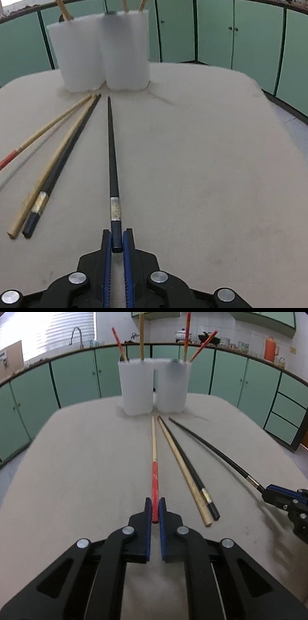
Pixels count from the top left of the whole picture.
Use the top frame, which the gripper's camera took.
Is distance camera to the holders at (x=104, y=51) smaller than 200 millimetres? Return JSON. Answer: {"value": false}
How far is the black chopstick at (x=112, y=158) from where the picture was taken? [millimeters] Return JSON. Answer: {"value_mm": 189}
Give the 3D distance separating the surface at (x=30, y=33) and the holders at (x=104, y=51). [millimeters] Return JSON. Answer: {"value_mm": 1384}
